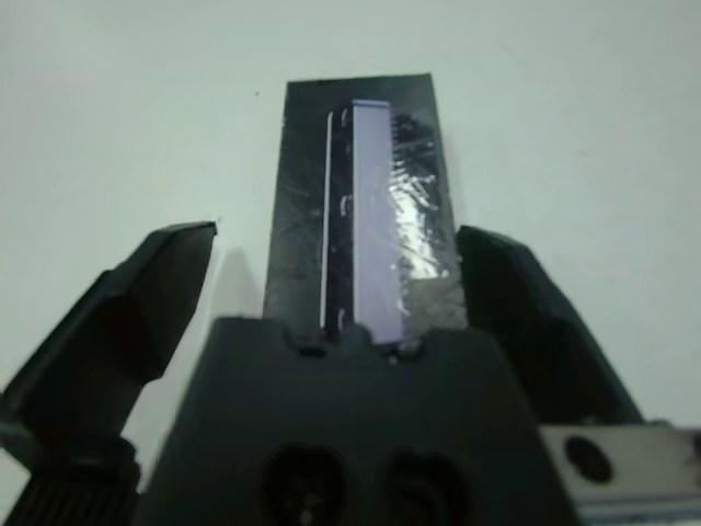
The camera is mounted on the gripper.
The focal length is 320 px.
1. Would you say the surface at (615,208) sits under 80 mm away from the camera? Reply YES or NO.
NO
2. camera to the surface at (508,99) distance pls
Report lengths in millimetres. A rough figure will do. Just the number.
147
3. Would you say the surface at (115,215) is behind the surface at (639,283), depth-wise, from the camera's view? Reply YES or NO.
YES
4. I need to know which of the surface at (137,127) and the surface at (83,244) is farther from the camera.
surface at (137,127)
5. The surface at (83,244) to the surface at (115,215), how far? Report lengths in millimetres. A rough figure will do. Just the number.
18
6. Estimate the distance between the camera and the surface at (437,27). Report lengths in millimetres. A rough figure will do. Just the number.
171
